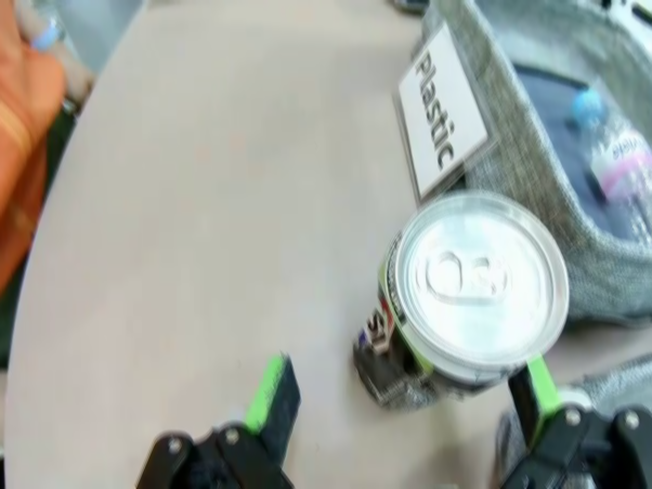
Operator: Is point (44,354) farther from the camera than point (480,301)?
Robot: Yes
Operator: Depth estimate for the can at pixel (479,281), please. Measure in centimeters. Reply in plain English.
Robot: The camera is 10.4 cm from the can at pixel (479,281).
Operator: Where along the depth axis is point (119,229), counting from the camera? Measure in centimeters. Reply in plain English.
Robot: 25.5 cm, roughly.
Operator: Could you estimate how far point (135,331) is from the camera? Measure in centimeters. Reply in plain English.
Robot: Depth: 22.3 cm.
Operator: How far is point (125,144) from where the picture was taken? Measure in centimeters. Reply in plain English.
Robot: About 29.1 cm from the camera.
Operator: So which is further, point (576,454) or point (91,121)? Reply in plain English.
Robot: That's point (91,121).
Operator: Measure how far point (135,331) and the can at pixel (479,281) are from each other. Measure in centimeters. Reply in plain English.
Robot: That's roughly 20.7 cm.
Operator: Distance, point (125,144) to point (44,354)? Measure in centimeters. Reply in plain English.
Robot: That's roughly 17.8 cm.
